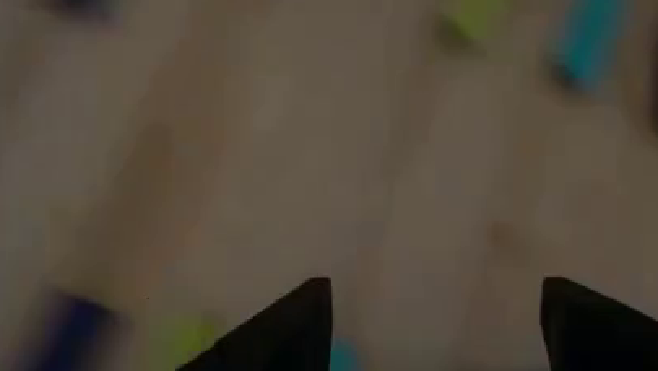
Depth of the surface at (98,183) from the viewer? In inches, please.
Roughly 11.0 inches from the viewpoint.
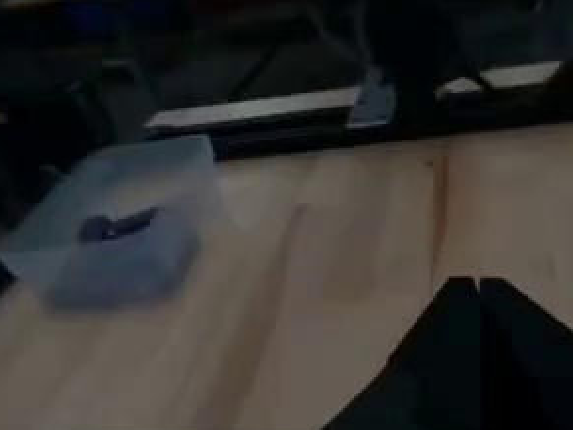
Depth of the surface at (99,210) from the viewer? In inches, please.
Roughly 26.2 inches from the viewpoint.
